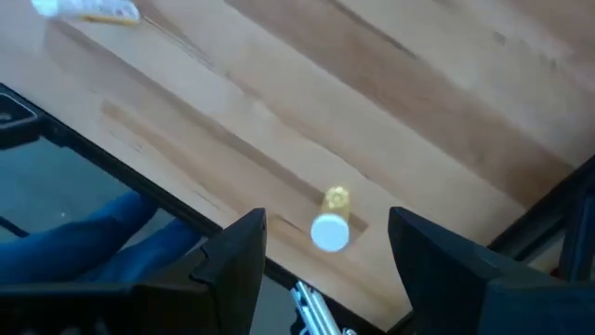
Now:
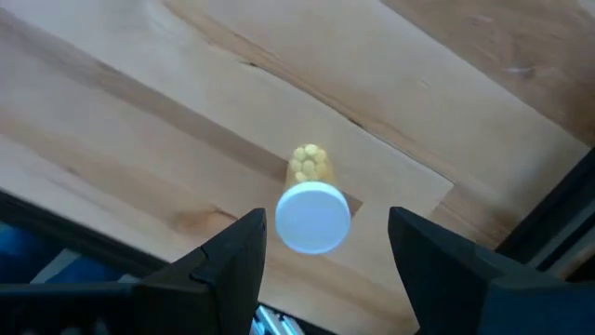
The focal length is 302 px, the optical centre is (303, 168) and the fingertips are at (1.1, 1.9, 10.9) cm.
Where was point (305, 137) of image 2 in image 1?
[336, 181]
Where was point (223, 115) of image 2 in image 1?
[289, 163]
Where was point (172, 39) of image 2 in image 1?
[265, 120]
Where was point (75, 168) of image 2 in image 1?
[204, 183]
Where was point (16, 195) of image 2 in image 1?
[172, 194]
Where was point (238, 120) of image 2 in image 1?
[297, 167]
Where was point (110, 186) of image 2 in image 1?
[221, 195]
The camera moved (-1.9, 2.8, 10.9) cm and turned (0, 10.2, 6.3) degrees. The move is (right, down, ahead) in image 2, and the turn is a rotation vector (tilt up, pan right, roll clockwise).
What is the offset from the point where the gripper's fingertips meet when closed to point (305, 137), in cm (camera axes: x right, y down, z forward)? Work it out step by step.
In image 1: (336, 181)
Lens distortion: small
With the camera's turn undone = (336, 181) rotated by (0, -10.2, -6.3) degrees = (283, 180)
Shift in y = 180 − 137 = 43 px
Pixels from centre = 180 − 168 = 12 px
Depth = (focal length × move down − pixels from centre × move ahead) ÷ shift = (302 × 2.8 − 12 × 10.9) ÷ 43 = (845.6 − 130.8) ÷ 43 = 714.8 ÷ 43 = 16.6 cm
Right of the camera = (x − centre x) × depth ÷ focal length = (305 − 303) × 16.6 ÷ 302 = 0.1 cm
Down from the camera = (y − centre y) × depth ÷ focal length = (137 − 168) × 16.6 ÷ 302 = -1.7 cm
Offset = (right, down, depth) − fingertips = (0.1, -1.7, 16.6) − (1.1, 1.9, 10.9) = (-1.0, -3.6, 5.7) cm
Would closing now pinch that exact spot? no
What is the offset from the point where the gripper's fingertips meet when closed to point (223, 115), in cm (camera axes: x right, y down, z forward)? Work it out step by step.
In image 1: (289, 163)
Lens distortion: small
With the camera's turn undone = (289, 163) rotated by (0, -10.2, -6.3) degrees = (234, 167)
Shift in y = 167 − 115 = 52 px
Pixels from centre = 167 − 168 = -1 px
Depth = (focal length × move down − pixels from centre × move ahead) ÷ shift = (302 × 2.8 − (-1) × 10.9) ÷ 52 = (845.6 − (-10.9)) ÷ 52 = 856.5 ÷ 52 = 16.5 cm
Right of the camera = (x − centre x) × depth ÷ focal length = (223 − 303) × 16.5 ÷ 302 = -4.4 cm
Down from the camera = (y − centre y) × depth ÷ focal length = (115 − 168) × 16.5 ÷ 302 = -2.9 cm
Offset = (right, down, depth) − fingertips = (-4.4, -2.9, 16.5) − (1.1, 1.9, 10.9) = (-5.5, -4.8, 5.6) cm
Would closing now pinch that exact spot? no
